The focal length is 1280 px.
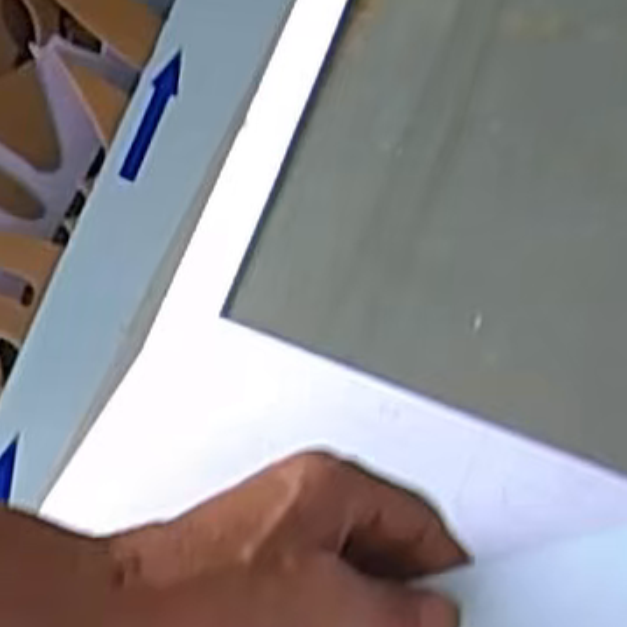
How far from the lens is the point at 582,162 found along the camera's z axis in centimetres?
64.2

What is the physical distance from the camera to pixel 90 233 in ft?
5.079

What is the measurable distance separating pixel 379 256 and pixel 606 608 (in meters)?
0.214

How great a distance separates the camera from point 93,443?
571 millimetres

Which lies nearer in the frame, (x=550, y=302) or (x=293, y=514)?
(x=293, y=514)

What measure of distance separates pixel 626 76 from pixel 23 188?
1.033m

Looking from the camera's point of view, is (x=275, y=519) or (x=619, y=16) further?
(x=619, y=16)

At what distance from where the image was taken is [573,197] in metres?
0.629

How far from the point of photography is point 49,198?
5.257 ft

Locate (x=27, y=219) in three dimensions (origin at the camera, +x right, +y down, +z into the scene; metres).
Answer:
(-0.349, -0.115, 1.570)

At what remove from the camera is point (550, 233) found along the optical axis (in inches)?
24.31

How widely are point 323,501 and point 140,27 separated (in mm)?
1349

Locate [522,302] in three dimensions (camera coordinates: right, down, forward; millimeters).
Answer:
(98, -6, 601)

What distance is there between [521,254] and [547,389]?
70 mm

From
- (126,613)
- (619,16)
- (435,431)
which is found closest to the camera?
(126,613)

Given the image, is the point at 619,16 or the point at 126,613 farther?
the point at 619,16

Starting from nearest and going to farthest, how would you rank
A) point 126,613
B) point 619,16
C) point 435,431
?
point 126,613 < point 435,431 < point 619,16

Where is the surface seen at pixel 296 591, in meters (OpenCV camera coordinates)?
(-0.005, 0.089, 0.425)

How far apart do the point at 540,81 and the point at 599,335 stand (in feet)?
0.539

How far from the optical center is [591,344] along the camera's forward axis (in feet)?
1.932

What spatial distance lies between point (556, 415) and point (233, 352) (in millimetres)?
150

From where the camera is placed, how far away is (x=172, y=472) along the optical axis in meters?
0.566

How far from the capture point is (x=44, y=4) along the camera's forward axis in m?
1.605
